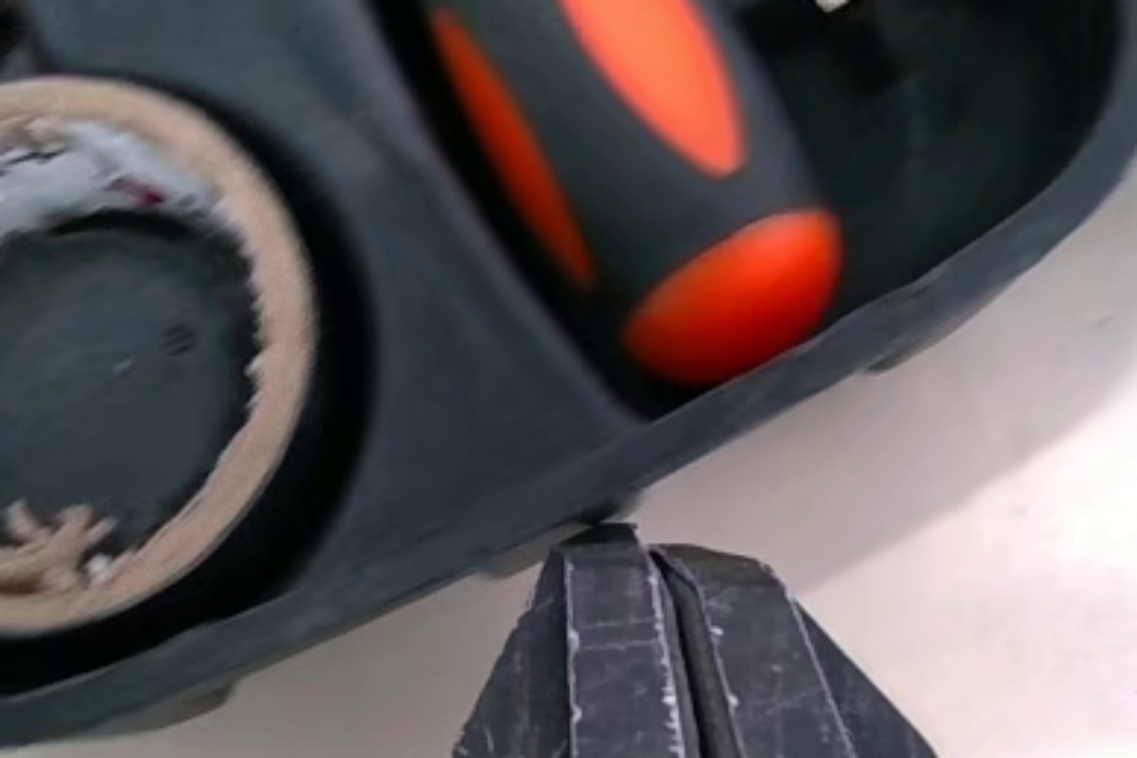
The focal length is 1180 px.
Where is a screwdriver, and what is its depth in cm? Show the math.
Location: (630, 124)
Opposite edges: (483, 144), (720, 15)
Size in pixels = sqrt((720 - 483)^2 + (144 - 15)^2) = 270 px
Actual size: about 2.6 cm
Distance = focal length * actual size / size in pixels = 1180 * 2.6 / 270 = 11.4 cm
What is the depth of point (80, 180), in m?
0.12
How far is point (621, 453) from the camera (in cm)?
9.9
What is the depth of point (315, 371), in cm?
11.0
